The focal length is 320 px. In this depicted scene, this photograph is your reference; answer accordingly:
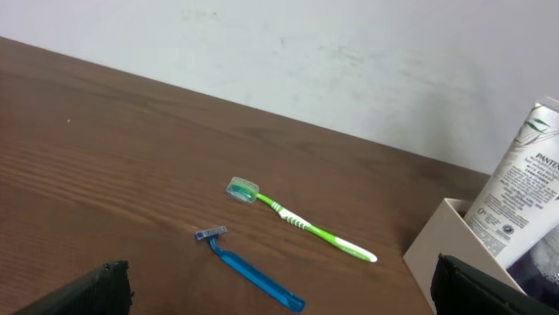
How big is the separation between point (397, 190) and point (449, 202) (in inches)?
7.34

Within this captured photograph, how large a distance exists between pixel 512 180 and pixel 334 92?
0.369 m

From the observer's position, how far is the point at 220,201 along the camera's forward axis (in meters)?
0.365

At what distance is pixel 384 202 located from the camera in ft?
1.507

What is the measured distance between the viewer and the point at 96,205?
0.309m

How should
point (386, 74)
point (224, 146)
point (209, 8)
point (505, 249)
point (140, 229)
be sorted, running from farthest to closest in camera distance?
point (386, 74)
point (209, 8)
point (224, 146)
point (140, 229)
point (505, 249)

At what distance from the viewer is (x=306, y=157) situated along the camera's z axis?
0.505m

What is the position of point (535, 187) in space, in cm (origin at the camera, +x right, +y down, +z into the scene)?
(19.4, 2.3, 24.1)

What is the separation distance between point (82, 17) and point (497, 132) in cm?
78.9

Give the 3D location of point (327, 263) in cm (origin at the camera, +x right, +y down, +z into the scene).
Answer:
(5.0, 11.1, 33.0)

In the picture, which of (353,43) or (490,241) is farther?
(353,43)

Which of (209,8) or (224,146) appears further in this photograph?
(209,8)

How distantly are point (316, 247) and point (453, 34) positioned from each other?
0.431 metres

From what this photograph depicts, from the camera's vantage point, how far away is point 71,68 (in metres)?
0.541

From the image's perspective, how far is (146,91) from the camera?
0.544 m

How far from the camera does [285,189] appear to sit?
1.381 ft

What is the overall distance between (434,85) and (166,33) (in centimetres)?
48.2

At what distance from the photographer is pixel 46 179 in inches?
12.55

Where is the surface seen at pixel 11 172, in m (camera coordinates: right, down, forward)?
(-0.271, 0.015, 0.313)

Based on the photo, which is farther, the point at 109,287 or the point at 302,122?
the point at 302,122

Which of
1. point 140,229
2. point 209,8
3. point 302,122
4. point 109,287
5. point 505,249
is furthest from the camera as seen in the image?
point 302,122

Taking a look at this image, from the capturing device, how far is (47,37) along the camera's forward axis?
0.565 metres

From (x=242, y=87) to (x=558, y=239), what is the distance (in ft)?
1.604
